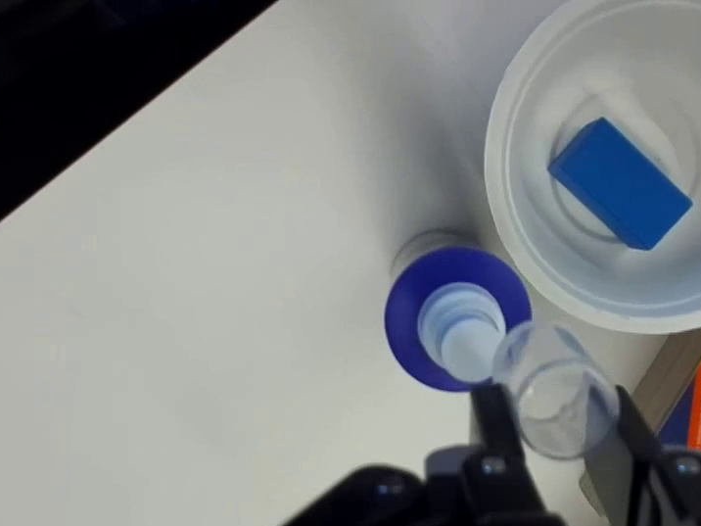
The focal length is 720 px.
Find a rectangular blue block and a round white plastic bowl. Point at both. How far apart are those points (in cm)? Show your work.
Rectangular blue block: pixel (603, 169), depth ≈ 35.2 cm
Round white plastic bowl: pixel (699, 71), depth ≈ 35.2 cm
Offset in the image plane ≈ 6.7 cm
Depth offset = 35.2 − 35.2 = 0.0 cm
Distance = √(offset in the image plane² + depth offset²) = √(6.7² + 0.0²) = 6.7 cm
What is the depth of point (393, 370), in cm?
40.4
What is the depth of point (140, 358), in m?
0.400
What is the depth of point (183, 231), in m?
0.385
